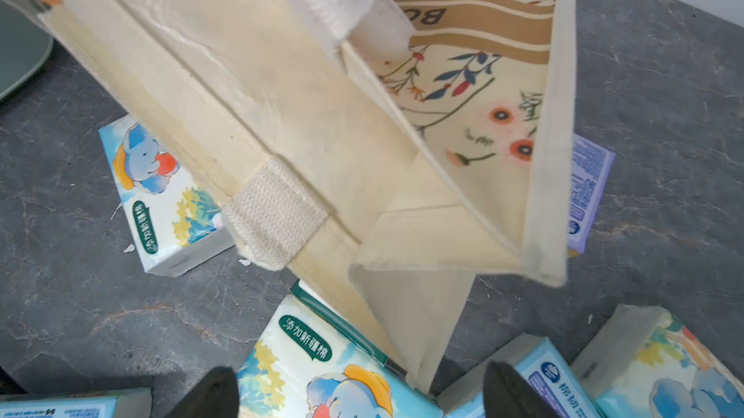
(1) Were the purple pack at pixel (588, 188) exchanged with an item placed at the very middle of the picture, in which direction, right or left, would the purple pack at pixel (588, 188) be carried?
Solution: left
(2) Suppose the purple pack at pixel (588, 188) got nudged directly away from the elephant pack at pixel (335, 405). Would it move to the left or right in the image?
Solution: right
